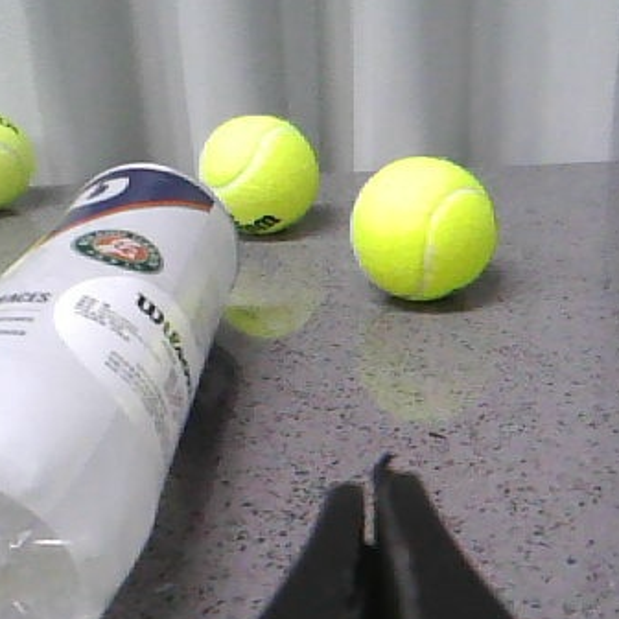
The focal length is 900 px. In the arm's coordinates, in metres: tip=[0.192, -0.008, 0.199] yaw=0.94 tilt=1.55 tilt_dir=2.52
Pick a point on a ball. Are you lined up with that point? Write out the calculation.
Ball: pixel (424, 234)
Going straight down, the gripper lands: below the picture
Gap right in the picture ~ 0.019 m
Gap up in the picture ~ 0.275 m
Picture right, in the arm's axes = (cos(yaw), sin(yaw)) = (cos(0.94), sin(0.94)) = (0.590, 0.808)
Picture up, in the arm's axes = (-sin(yaw), cos(yaw)) = (-0.808, 0.590)
Move = gap right * picture right + gap up * picture up = 0.019 * (0.590, 0.808) + 0.275 * (-0.808, 0.590) = (-0.211, 0.178) m
New position = tip + move = (0.192, -0.008) + (-0.211, 0.178) = (-0.019, 0.170) m
Distance to move = sqrt((-0.211)**2 + 0.178**2) = 0.276 m
Lined up (within 0.02 m)? 0.276 >= 0.02, so no
